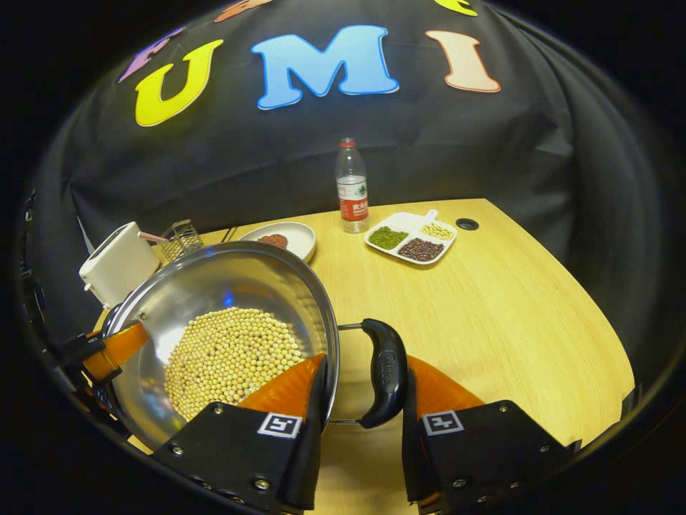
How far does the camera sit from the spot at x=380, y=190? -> That's 57 centimeters.
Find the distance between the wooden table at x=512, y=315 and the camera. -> Maybe 25 centimeters.
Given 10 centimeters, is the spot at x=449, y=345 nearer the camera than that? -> no
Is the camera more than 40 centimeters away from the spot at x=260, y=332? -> no
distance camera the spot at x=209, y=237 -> About 59 centimeters from the camera.
